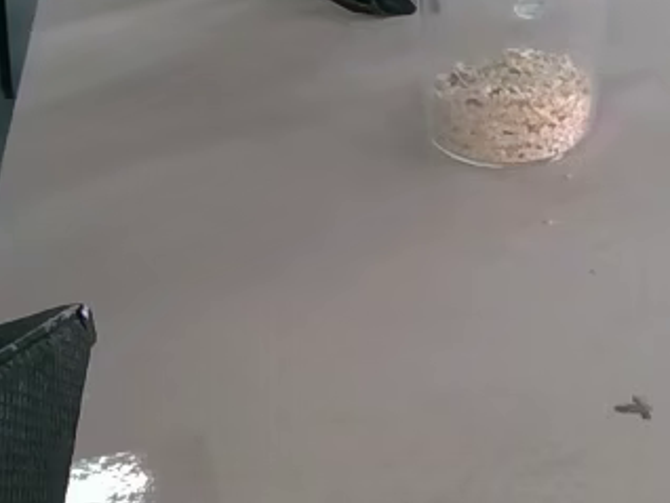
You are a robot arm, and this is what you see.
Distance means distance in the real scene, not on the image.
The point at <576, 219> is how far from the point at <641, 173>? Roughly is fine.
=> Around 0.03 metres.
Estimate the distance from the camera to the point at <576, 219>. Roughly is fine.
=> Around 0.26 metres.
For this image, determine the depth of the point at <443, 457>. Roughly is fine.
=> Around 0.20 metres.
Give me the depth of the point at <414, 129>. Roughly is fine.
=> Around 0.32 metres.
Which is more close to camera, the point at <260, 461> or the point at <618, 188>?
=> The point at <260, 461>.
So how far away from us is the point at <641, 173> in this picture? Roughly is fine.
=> Around 0.28 metres.
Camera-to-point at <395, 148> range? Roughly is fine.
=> Around 0.31 metres.
